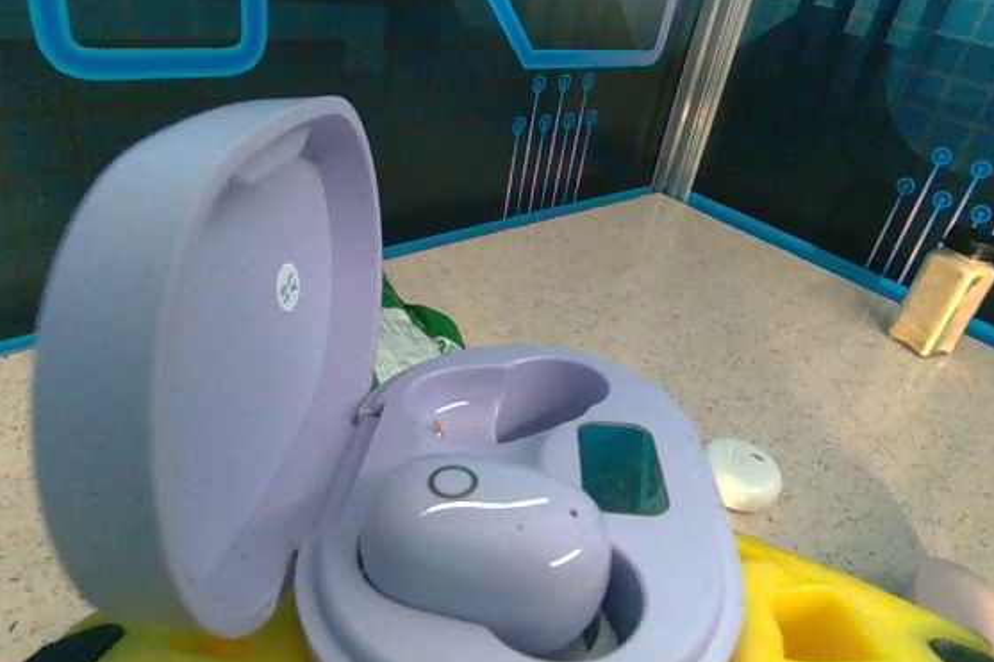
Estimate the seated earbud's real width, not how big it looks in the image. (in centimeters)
1.3 centimetres.

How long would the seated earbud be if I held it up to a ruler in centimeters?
2.0 centimetres.

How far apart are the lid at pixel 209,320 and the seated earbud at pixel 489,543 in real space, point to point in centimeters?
3.3 centimetres.

